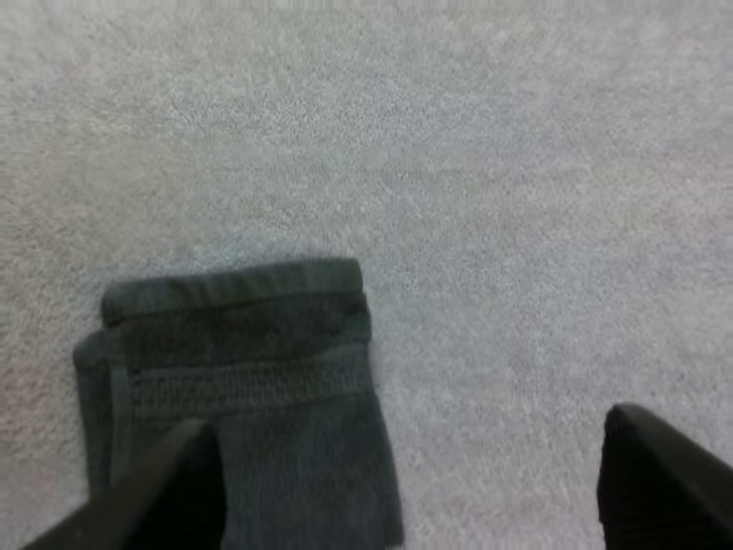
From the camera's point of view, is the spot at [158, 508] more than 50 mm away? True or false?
True.
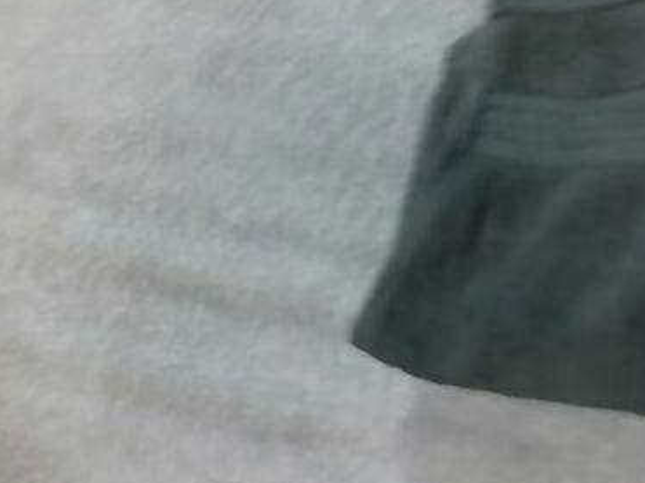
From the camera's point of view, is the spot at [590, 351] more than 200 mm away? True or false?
True.
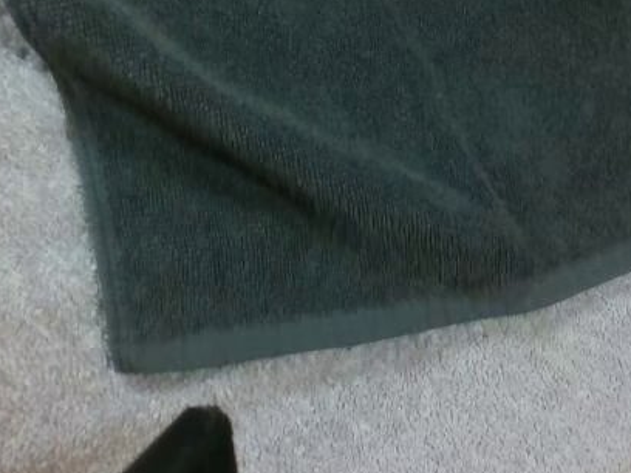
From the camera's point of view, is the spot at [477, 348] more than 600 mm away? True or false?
False.
